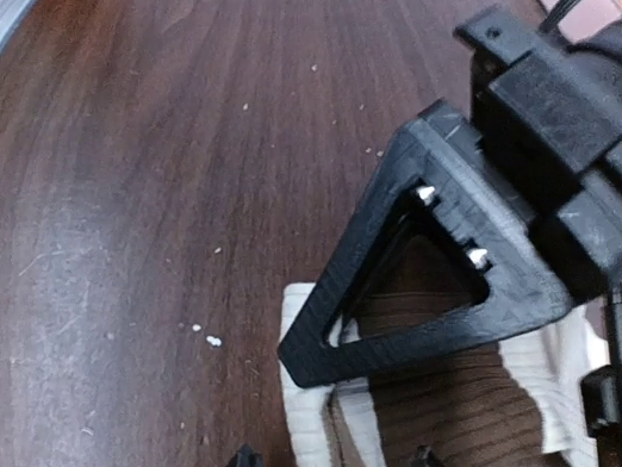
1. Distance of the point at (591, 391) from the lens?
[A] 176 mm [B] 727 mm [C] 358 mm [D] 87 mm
D
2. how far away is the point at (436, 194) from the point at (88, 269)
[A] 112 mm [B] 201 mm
A
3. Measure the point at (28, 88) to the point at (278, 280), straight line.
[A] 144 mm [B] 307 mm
A
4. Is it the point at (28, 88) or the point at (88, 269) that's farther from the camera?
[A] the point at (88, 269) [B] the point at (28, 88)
B
